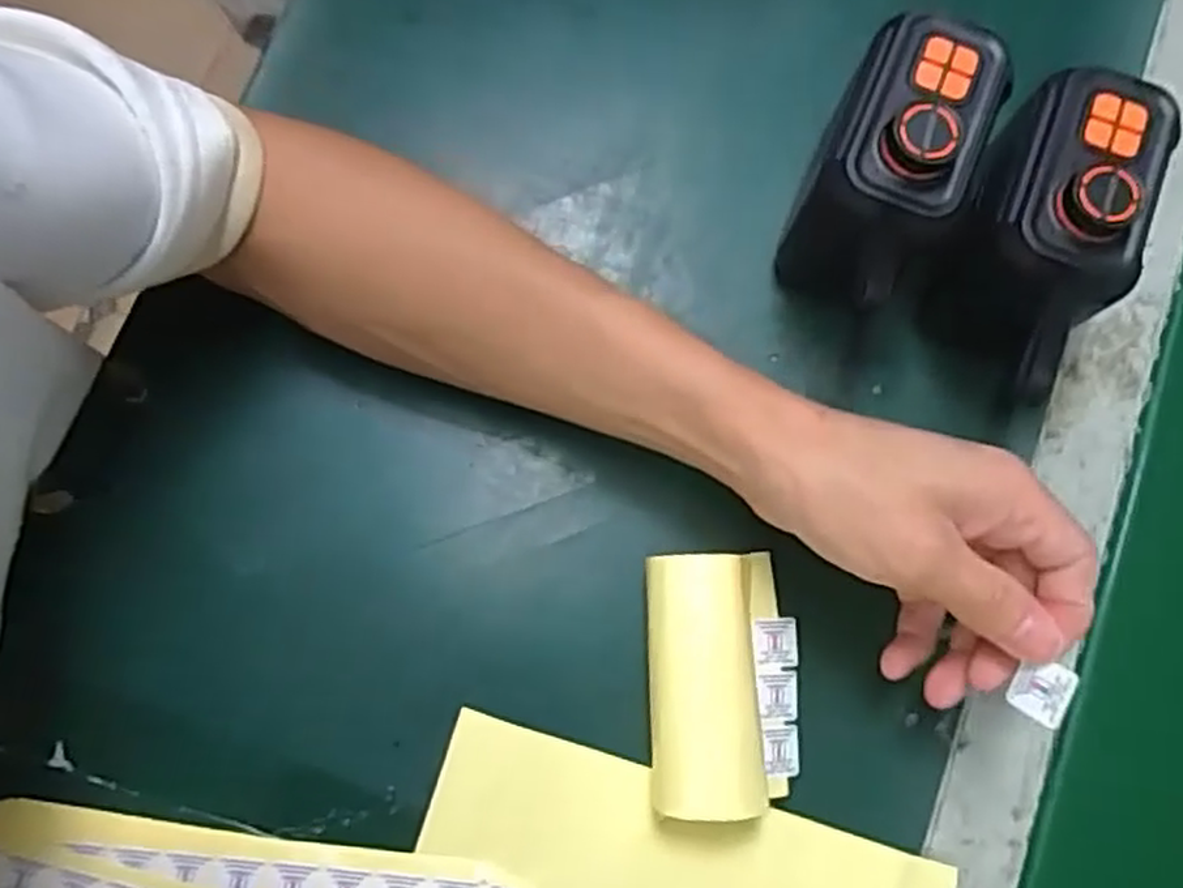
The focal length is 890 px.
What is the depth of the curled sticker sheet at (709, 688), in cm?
35.1
